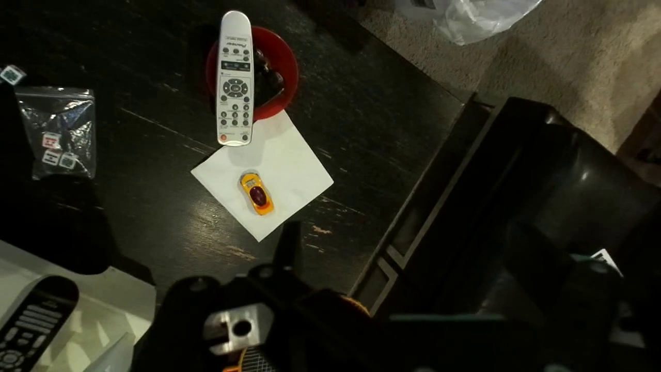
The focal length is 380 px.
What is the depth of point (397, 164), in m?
0.690
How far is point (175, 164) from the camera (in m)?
0.554
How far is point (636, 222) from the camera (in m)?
1.022
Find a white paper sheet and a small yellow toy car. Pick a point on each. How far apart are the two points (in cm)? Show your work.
White paper sheet: at (279, 156), depth ≈ 60.4 cm
Small yellow toy car: at (251, 181), depth ≈ 59.3 cm
Offset across the image ≈ 5.8 cm
Depth offset = 60.4 - 59.3 = 1.1 cm
Straight-line distance = sqrt(offset across the image^2 + depth offset^2) = sqrt(5.8^2 + 1.1^2) = 5.9 cm
